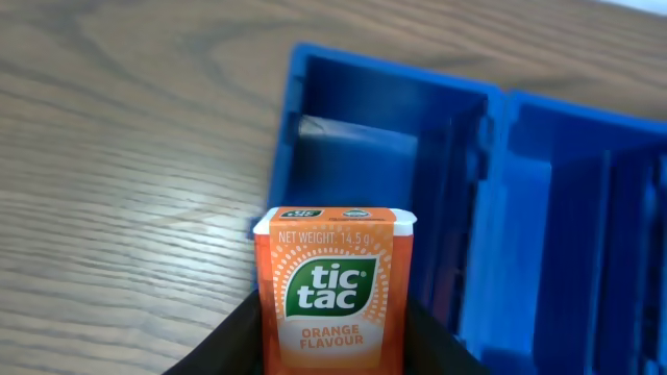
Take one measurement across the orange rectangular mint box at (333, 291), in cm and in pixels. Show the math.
True span ≈ 3.5 cm
Edge pixels: (260, 291), (406, 291)
Span in the image = 406 - 260 = 146 px
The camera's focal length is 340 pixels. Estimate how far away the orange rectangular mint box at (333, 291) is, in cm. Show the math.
Depth = focal length * true span / span in the image = 340 * 3.5 / 146 = 8.2 cm
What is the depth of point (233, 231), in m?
0.219
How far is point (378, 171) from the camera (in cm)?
22.9
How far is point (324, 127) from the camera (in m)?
0.226
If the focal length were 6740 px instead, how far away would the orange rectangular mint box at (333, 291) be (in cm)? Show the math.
Depth = focal length * true span / span in the image = 6740 * 3.5 / 146 = 161.6 cm
